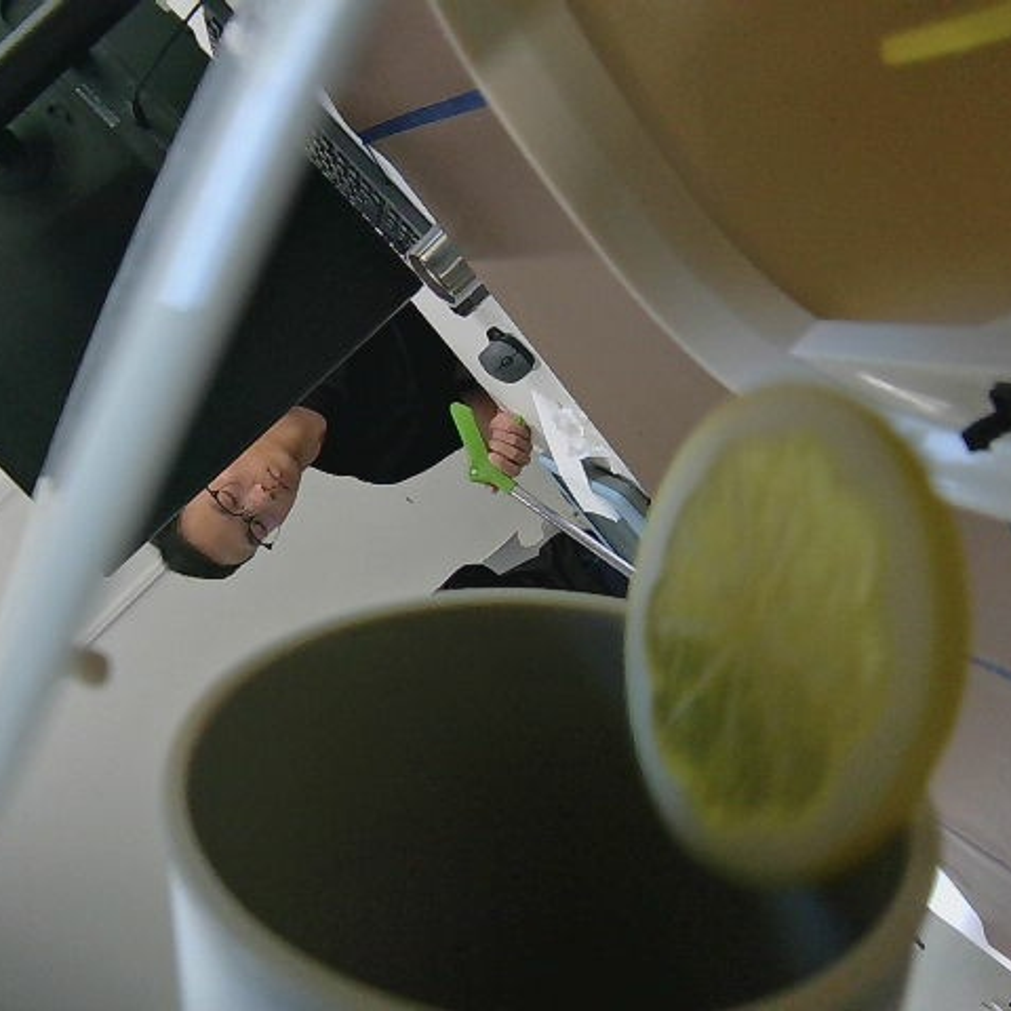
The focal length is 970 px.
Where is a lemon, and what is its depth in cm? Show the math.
Pixel: (795, 630)
Endpoints: (797, 386), (797, 881)
Span in pixels = 881 − 386 = 495 px
Physical span ≈ 7.1 cm
Distance = focal length × physical span / span in pixels = 970 × 7.1 / 495 = 13.9 cm
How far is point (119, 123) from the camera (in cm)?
71.5
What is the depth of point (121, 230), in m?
0.71
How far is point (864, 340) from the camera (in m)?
0.15
